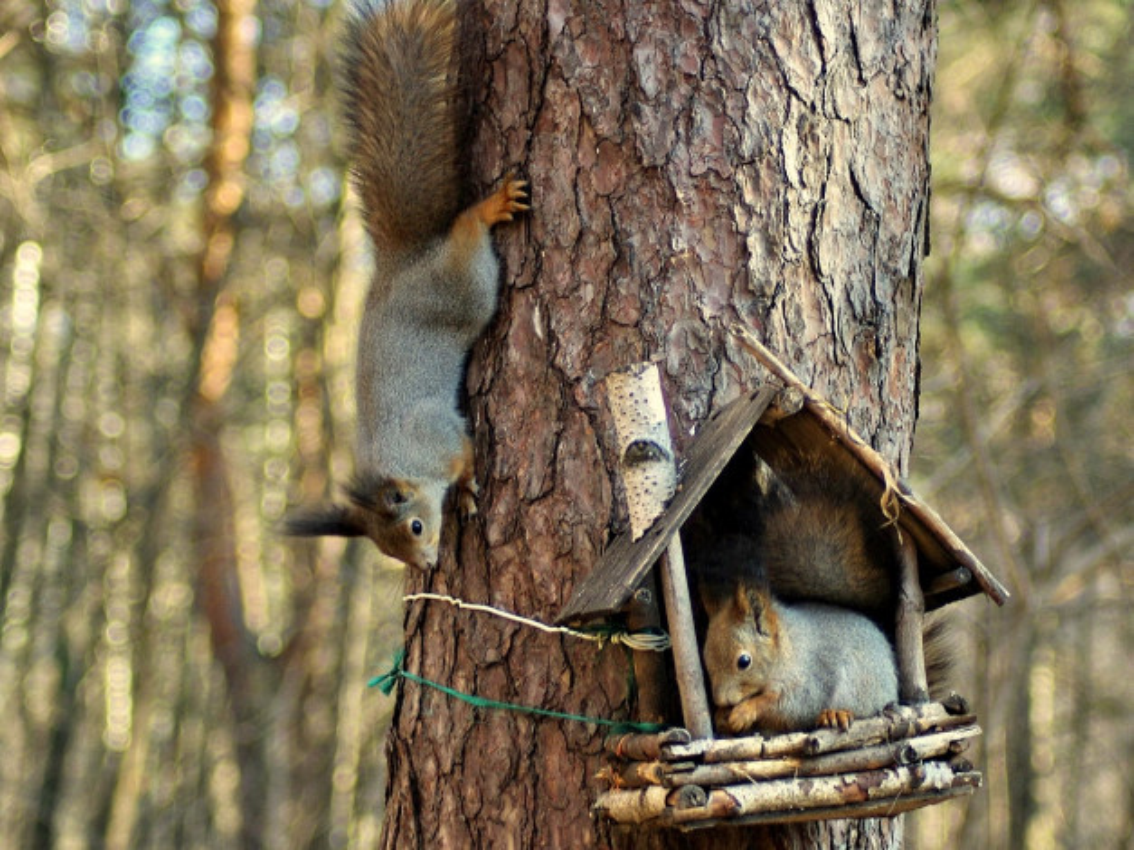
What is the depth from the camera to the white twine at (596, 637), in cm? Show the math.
Edge pixels: (402, 600), (670, 647)
Actual span across the view ≈ 14.4 cm
Span in pixels = sqrt((670 - 402)^2 + (647 - 600)^2) = 272 px
Focal length ≈ 4170 px
Distance = focal length * actual span / span in pixels = 4170 * 14.4 / 272 = 220.8 cm
